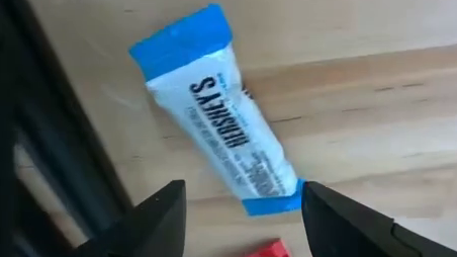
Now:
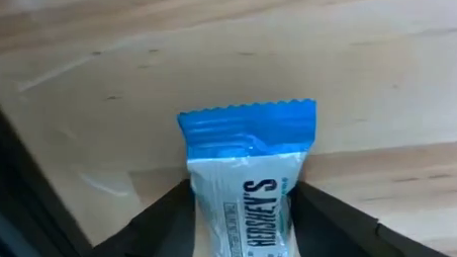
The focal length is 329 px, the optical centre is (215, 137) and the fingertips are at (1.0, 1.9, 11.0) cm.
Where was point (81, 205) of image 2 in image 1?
[105, 121]
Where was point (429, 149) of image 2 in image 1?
[402, 56]
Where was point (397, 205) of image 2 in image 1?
[377, 116]
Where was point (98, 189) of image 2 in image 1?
[118, 104]
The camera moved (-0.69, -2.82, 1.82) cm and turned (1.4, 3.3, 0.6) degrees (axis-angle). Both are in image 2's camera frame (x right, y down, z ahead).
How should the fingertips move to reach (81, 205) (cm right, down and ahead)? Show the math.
Same point in image 1: (105, 121)
Lens distortion: small
Corrected for the turn = (105, 121) rotated by (-1.4, -3.3, -0.6) degrees = (83, 130)
Disparity in y = 130 - 205 = -75 px
Pixels from centre = 130 - 137 = -7 px
Depth = (focal length · move down - pixels from centre · move ahead) / disparity = (329 · (-2.82) - (-7) · 1.82) / (-75) = (-927.78 - (-12.74)) / (-75) = -915.04 / (-75) = 12.2 cm
Right of the camera = (x - centre x) · depth / focal length = (81 - 215) · 12.2 / 329 = -5.0 cm
Down from the camera = (y - centre y) · depth / focal length = (205 - 137) · 12.2 / 329 = 2.5 cm
From the fingertips = (right, down, depth) - fingertips = (-5.0, 2.5, 12.2) - (1.0, 1.9, 11.0) = (-6.0, 0.6, 1.2) cm
Between the fingers? no
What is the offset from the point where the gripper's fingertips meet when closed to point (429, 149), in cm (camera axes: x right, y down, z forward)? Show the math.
Same point in image 1: (402, 56)
Lens distortion: small
Corrected for the turn = (402, 56) rotated by (-1.4, -3.3, -0.6) degrees = (376, 65)
Disparity in y = 65 - 149 = -84 px
Pixels from centre = 65 - 137 = -72 px
Depth = (focal length · move down - pixels from centre · move ahead) / disparity = (329 · (-2.82) - (-72) · 1.82) / (-84) = (-927.78 - (-131.04)) / (-84) = -796.74 / (-84) = 9.5 cm
Right of the camera = (x - centre x) · depth / focal length = (429 - 215) · 9.5 / 329 = 6.2 cm
Down from the camera = (y - centre y) · depth / focal length = (149 - 137) · 9.5 / 329 = 0.3 cm
From the fingertips = (right, down, depth) - fingertips = (6.2, 0.3, 9.5) - (1.0, 1.9, 11.0) = (5.2, -1.6, -1.5) cm
Between the fingers? no
